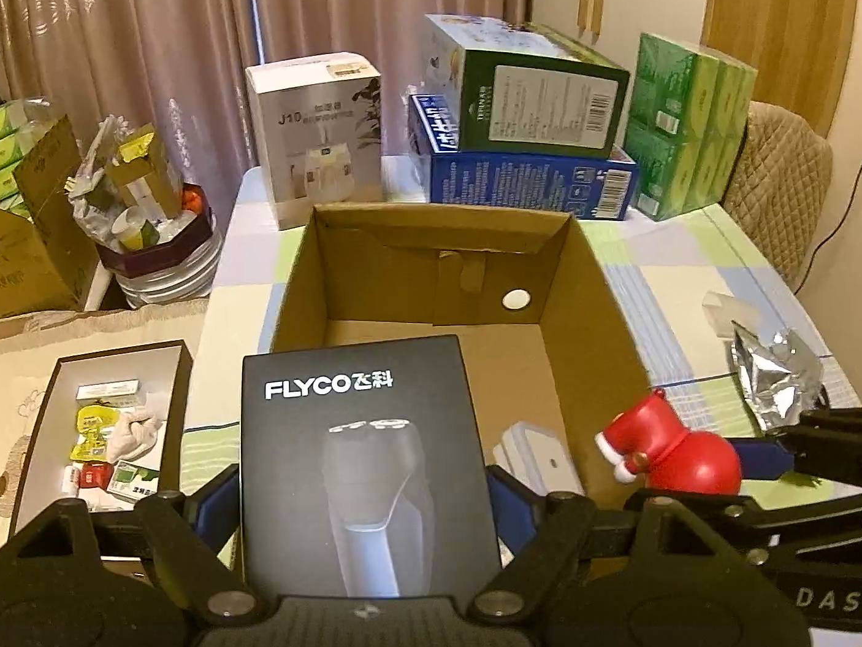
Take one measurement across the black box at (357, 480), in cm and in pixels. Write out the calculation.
Actual span ≈ 7.5 cm
Opposite edges: (242, 492), (483, 469)
Span in pixels = √((483 − 242)² + (492 − 469)²) = 242 px
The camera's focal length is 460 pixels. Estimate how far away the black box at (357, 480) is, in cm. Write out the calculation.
Depth = focal length × actual span ÷ span in pixels = 460 × 7.5 ÷ 242 = 14.3 cm
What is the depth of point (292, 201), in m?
0.50
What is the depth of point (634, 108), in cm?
47.9
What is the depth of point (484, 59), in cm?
38.2
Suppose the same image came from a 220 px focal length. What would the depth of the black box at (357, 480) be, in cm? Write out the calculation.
Depth = focal length × actual span ÷ span in pixels = 220 × 7.5 ÷ 242 = 6.8 cm
